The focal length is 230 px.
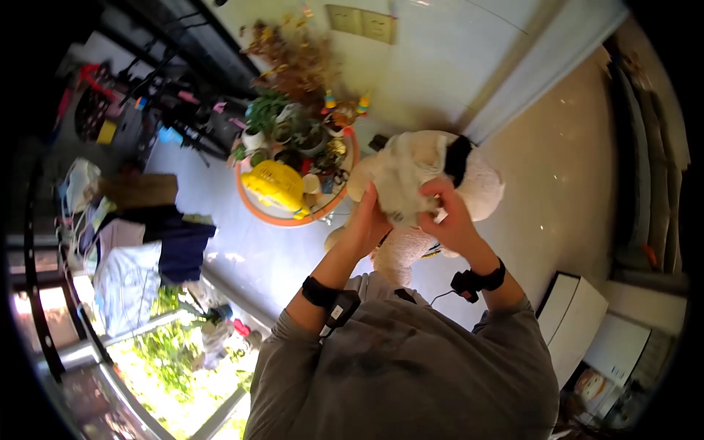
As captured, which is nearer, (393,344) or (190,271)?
(393,344)

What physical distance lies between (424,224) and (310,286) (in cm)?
19.5

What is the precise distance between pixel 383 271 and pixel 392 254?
0.273 ft

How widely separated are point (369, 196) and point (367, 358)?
0.210 metres

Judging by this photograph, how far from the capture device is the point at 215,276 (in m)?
1.319

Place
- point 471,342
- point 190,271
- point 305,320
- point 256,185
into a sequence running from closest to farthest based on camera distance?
point 471,342, point 305,320, point 256,185, point 190,271

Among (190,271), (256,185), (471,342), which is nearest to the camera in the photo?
(471,342)

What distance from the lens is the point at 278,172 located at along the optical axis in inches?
26.94

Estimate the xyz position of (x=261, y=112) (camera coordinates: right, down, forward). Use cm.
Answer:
(-33.6, -40.7, 73.6)

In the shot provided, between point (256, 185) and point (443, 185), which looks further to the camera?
point (256, 185)

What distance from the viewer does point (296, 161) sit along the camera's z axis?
81.3 centimetres

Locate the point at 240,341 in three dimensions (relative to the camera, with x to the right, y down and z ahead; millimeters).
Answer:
(-656, 719, 1088)

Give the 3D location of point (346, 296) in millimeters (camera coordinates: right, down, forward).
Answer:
(-7, 111, 317)

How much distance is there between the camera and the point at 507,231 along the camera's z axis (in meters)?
1.602

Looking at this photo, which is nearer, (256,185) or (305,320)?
(305,320)

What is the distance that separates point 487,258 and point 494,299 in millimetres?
80

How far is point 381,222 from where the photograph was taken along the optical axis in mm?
330

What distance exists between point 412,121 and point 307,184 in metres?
0.432

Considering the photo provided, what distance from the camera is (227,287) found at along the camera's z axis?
1351 millimetres

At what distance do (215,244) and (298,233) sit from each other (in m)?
0.765

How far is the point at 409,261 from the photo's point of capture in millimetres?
923

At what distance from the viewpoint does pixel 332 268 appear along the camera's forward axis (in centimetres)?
32.6

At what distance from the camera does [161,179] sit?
28.62 inches
